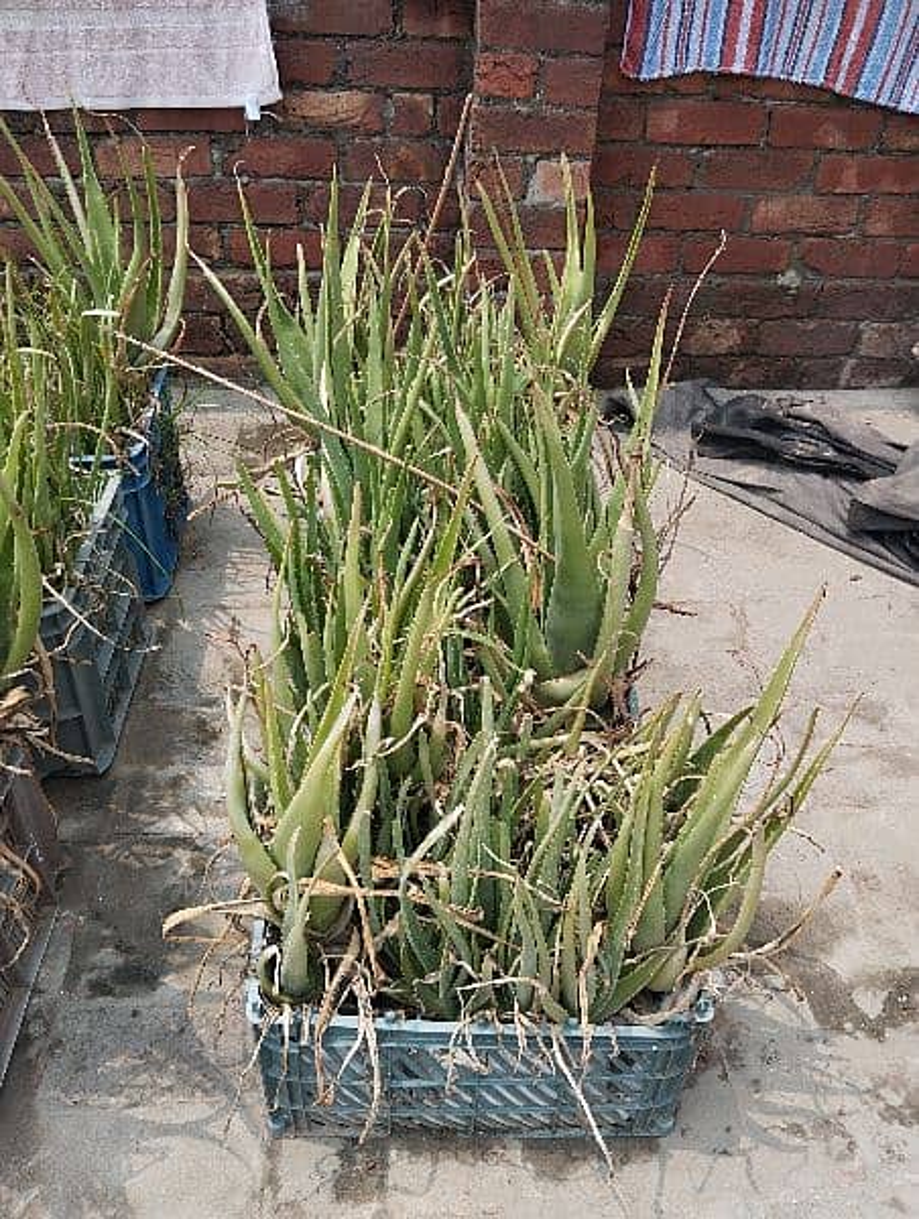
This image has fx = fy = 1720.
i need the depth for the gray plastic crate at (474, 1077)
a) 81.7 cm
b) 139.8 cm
b

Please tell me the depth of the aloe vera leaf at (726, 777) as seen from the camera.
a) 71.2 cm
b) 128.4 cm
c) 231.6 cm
b

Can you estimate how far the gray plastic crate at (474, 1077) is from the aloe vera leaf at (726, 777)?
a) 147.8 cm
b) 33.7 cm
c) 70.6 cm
b

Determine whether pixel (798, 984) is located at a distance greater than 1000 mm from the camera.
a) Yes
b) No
a

